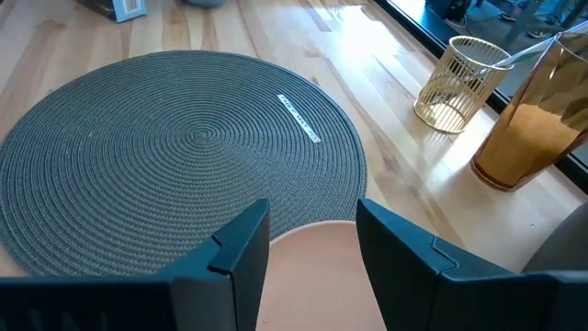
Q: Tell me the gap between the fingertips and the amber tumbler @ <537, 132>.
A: 296 mm.
